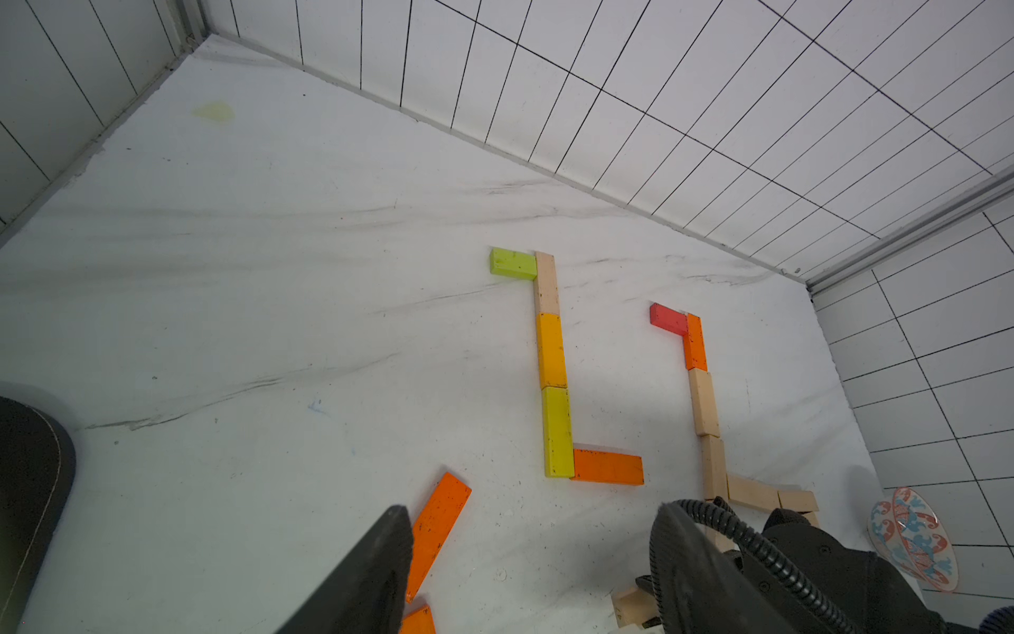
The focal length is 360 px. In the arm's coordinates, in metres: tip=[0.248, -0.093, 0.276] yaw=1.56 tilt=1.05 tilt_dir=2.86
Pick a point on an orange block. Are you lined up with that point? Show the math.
Orange block: at (610, 467)
Spot straight below the gripper: (392, 533)
Offset right in the picture ~ 0.216 m
Offset up in the picture ~ 0.058 m
Picture right, in the arm's axes = (cos(yaw), sin(yaw)) = (cos(1.56), sin(1.56)) = (0.011, 1.000)
Picture up, in the arm's axes = (-sin(yaw), cos(yaw)) = (-1.000, 0.011)
Move = offset right * picture right + offset up * picture up = 0.216 * (0.011, 1.000) + 0.058 * (-1.000, 0.011) = (-0.056, 0.217) m
Target = tip + move = (0.248, -0.093) + (-0.056, 0.217) = (0.192, 0.124) m
Length of the move = sqrt((-0.056)**2 + 0.217**2) = 0.224 m
Lined up (within 0.02 m)? 0.224 >= 0.02, so no
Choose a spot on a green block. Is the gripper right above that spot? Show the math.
Green block: at (508, 262)
Spot straight below the gripper: (392, 533)
Offset right in the picture ~ 0.090 m
Offset up in the picture ~ 0.280 m
Picture right, in the arm's axes = (cos(yaw), sin(yaw)) = (cos(1.56), sin(1.56)) = (0.011, 1.000)
Picture up, in the arm's axes = (-sin(yaw), cos(yaw)) = (-1.000, 0.011)
Move = offset right * picture right + offset up * picture up = 0.090 * (0.011, 1.000) + 0.280 * (-1.000, 0.011) = (-0.279, 0.093) m
Target = tip + move = (0.248, -0.093) + (-0.279, 0.093) = (-0.031, 0.000) m
Length of the move = sqrt((-0.279)**2 + 0.093**2) = 0.294 m
Lined up (within 0.02 m)? 0.294 >= 0.02, so no
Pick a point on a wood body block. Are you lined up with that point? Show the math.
Wood body block: at (557, 441)
Spot straight below the gripper: (392, 533)
Offset right in the picture ~ 0.152 m
Offset up in the picture ~ 0.080 m
Picture right, in the arm's axes = (cos(yaw), sin(yaw)) = (cos(1.56), sin(1.56)) = (0.011, 1.000)
Picture up, in the arm's axes = (-sin(yaw), cos(yaw)) = (-1.000, 0.011)
Move = offset right * picture right + offset up * picture up = 0.152 * (0.011, 1.000) + 0.080 * (-1.000, 0.011) = (-0.078, 0.153) m
Target = tip + move = (0.248, -0.093) + (-0.078, 0.153) = (0.170, 0.060) m
Length of the move = sqrt((-0.078)**2 + 0.153**2) = 0.172 m
Lined up (within 0.02 m)? 0.172 >= 0.02, so no
